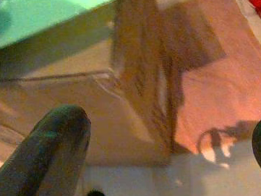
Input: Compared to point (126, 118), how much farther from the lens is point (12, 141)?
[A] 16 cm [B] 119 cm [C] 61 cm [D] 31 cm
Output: [A] 16 cm
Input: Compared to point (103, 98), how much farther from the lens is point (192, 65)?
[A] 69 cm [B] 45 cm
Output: [B] 45 cm
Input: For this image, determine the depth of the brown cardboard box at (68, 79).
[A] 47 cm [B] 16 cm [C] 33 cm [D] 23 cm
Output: [C] 33 cm
